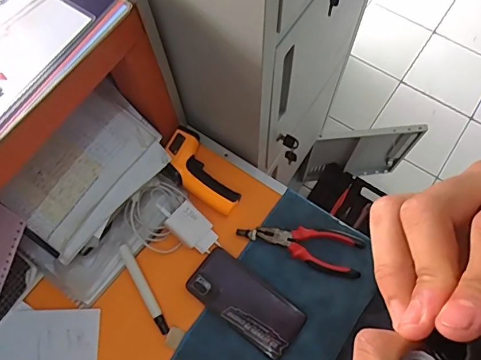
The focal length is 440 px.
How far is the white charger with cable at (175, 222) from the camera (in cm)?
63.8
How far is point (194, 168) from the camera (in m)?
0.66
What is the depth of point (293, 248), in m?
0.63
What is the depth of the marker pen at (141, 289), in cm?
61.7
